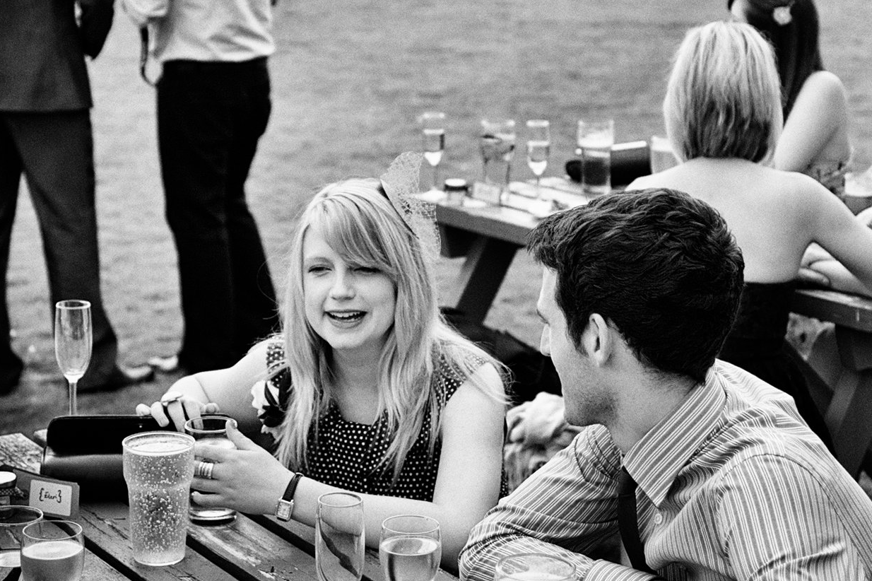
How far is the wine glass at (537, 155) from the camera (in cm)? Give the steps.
Opposite edges: (538, 119), (538, 183)
Physical span ~ 17.8 cm
Span in pixels = 183 - 119 = 64 px
Focal length ~ 1580 px
Depth = focal length * physical span / span in pixels = 1580 * 17.8 / 64 = 439.4 cm
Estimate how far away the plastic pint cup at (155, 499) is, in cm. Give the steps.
Opposite edges: (157, 432), (157, 566)
Physical span ~ 17.4 cm
Span in pixels = 566 - 432 = 134 px
Depth = focal length * physical span / span in pixels = 1580 * 17.4 / 134 = 205.2 cm
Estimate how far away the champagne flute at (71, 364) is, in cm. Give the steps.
Opposite edges: (73, 299), (73, 414)
Physical span ~ 19.0 cm
Span in pixels = 414 - 299 = 115 px
Depth = focal length * physical span / span in pixels = 1580 * 19.0 / 115 = 261.0 cm
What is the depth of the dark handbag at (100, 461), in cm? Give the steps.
Opposite edges: (47, 428), (158, 428)
Physical span ~ 16.1 cm
Span in pixels = 158 - 47 = 111 px
Depth = focal length * physical span / span in pixels = 1580 * 16.1 / 111 = 229.2 cm
